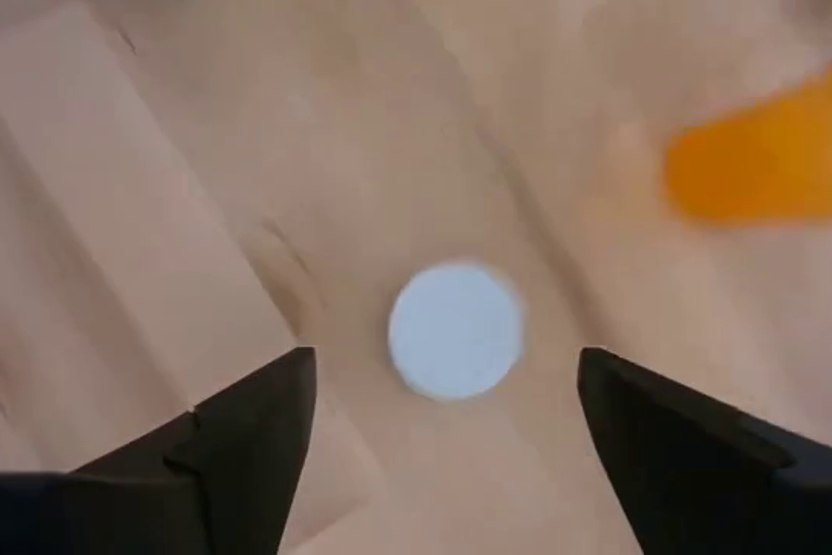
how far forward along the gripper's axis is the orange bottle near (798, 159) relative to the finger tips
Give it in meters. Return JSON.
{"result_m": 0.027}
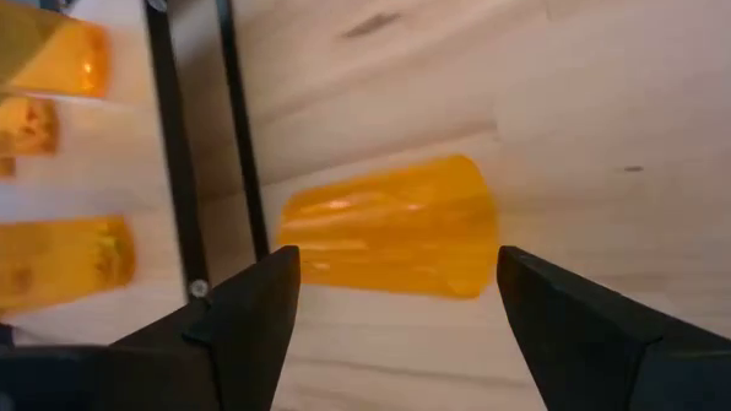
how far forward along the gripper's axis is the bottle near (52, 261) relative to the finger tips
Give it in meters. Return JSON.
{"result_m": 0.061}
